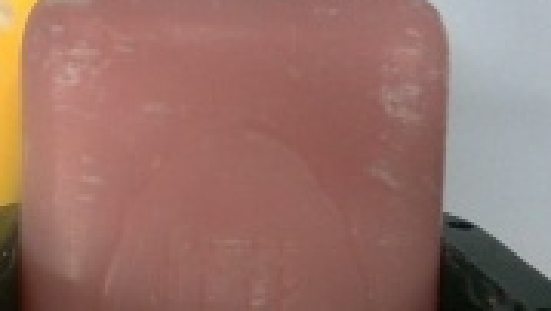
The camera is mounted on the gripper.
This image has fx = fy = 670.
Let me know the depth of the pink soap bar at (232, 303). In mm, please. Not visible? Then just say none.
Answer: Approx. 76 millimeters.
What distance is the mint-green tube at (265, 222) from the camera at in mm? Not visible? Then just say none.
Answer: none
